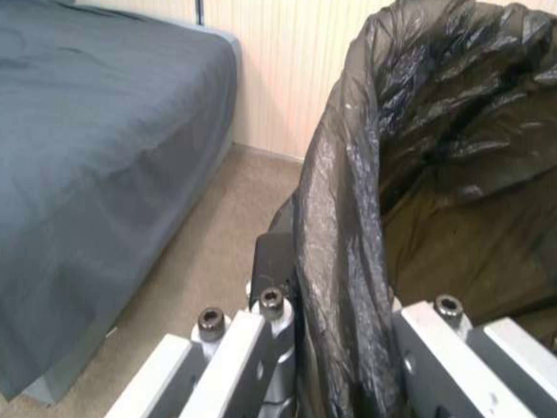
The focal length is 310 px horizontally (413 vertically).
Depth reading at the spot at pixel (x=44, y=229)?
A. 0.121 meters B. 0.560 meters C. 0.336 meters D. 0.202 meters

C

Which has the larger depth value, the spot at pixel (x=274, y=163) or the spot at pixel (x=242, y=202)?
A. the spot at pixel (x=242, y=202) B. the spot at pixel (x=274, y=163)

B

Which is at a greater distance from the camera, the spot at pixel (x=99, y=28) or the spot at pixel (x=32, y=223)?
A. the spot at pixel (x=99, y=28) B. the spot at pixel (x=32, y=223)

A

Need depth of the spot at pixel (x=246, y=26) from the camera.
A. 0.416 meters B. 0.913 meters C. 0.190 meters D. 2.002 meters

B

